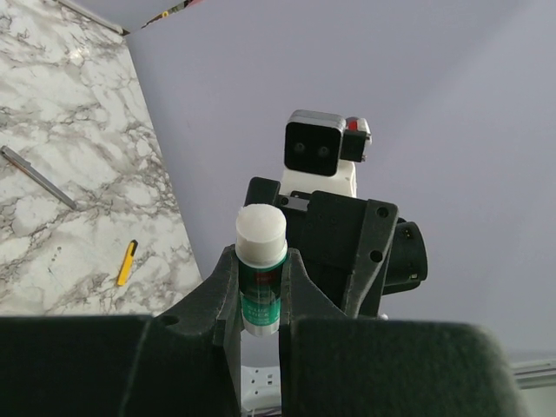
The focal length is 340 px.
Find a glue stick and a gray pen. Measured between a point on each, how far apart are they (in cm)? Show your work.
Glue stick: pixel (261, 245), depth ≈ 11.6 cm
Gray pen: pixel (9, 154), depth ≈ 44.7 cm
Offset in the image plane ≈ 36.5 cm
Depth offset = 44.7 - 11.6 = 33.1 cm
Distance = √(offset in the image plane² + depth offset²) = √(36.5² + 33.1²) = 49.3 cm
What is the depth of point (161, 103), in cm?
85.3
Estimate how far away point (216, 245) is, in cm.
88.1
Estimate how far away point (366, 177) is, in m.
0.78
